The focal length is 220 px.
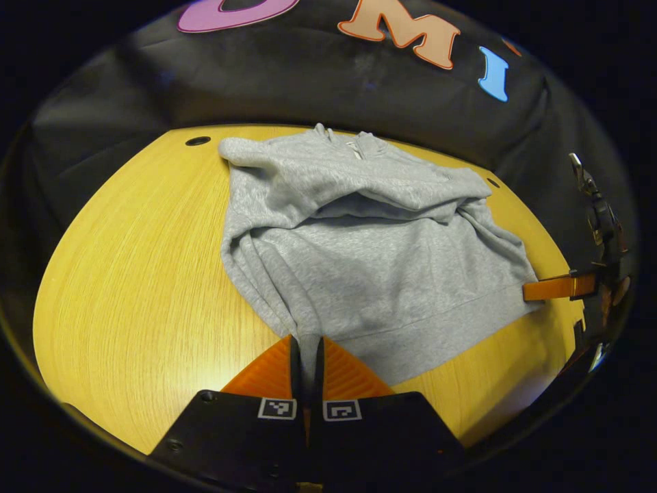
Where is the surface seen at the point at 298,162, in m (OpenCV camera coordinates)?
(-0.026, -0.086, 0.184)

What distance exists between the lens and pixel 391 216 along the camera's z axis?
0.241 meters

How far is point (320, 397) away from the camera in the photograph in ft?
0.232

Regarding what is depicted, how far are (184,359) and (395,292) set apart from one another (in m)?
0.183

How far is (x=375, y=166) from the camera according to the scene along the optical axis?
314 millimetres

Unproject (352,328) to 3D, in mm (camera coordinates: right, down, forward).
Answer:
(19, 68, 151)

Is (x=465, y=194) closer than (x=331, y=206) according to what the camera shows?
No

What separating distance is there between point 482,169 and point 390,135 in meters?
0.431

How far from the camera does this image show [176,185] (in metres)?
0.239

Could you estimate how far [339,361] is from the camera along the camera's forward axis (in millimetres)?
104

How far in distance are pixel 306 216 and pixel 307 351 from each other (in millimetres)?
137

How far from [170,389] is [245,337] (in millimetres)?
80

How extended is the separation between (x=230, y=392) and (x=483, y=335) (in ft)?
0.738

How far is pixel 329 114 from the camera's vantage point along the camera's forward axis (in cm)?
43.4

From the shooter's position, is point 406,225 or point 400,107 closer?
point 406,225

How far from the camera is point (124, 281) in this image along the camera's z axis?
0.136 meters

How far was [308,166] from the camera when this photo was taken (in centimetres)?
18.0

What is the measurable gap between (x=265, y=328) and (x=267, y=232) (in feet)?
0.328

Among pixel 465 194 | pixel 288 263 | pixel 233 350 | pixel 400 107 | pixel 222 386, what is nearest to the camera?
pixel 222 386

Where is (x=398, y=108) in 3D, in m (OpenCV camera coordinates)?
(0.191, -0.405, 0.442)

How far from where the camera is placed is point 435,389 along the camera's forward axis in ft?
0.407

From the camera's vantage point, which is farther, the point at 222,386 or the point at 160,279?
the point at 160,279

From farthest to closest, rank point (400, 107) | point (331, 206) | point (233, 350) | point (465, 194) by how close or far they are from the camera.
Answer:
point (400, 107), point (465, 194), point (331, 206), point (233, 350)
